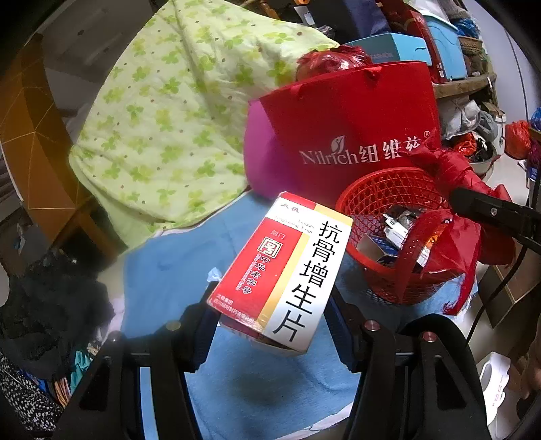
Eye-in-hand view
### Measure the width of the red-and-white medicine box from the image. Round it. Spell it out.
Five centimetres

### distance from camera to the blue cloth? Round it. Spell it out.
Seventy centimetres

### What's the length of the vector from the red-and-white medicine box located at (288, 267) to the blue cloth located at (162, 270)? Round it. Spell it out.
Seventy-five centimetres

